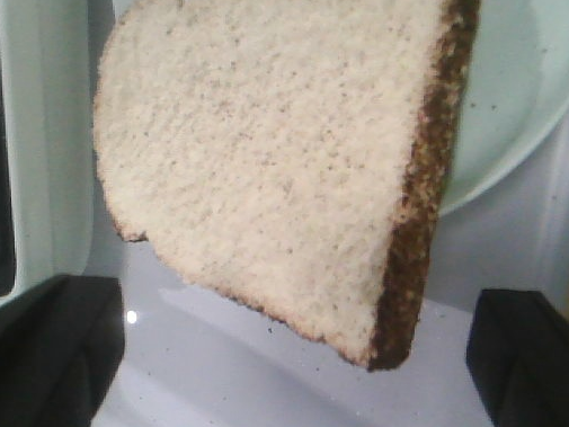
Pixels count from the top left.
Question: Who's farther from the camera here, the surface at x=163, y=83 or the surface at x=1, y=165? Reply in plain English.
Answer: the surface at x=1, y=165

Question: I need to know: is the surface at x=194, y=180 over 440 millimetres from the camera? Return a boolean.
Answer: False

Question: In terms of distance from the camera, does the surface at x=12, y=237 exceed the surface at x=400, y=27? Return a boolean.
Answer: True

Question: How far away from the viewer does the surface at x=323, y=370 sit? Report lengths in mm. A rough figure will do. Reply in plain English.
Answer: It's about 217 millimetres away.

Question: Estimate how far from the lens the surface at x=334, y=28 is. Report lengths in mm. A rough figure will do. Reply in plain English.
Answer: The camera is 157 millimetres from the surface at x=334, y=28.

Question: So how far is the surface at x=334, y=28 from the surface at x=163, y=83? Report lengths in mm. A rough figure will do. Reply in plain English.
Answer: My estimate is 69 millimetres.

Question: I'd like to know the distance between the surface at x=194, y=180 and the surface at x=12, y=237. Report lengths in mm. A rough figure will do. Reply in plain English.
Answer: About 95 millimetres apart.

